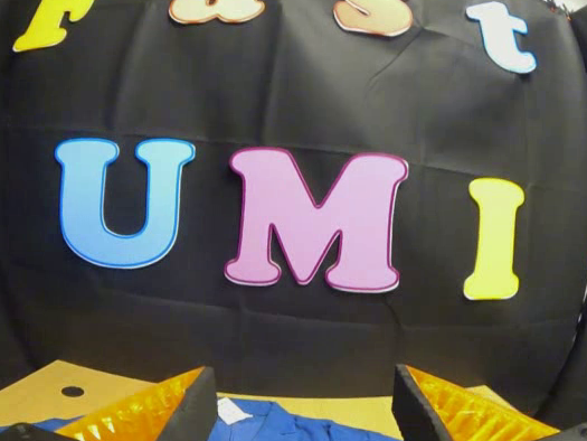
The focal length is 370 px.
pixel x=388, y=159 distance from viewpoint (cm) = 81
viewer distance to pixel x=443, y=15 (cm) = 86
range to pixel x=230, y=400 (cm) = 74
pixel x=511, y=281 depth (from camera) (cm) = 81
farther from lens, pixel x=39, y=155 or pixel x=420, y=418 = pixel x=39, y=155
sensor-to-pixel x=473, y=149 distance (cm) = 83
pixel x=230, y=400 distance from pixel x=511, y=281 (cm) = 78
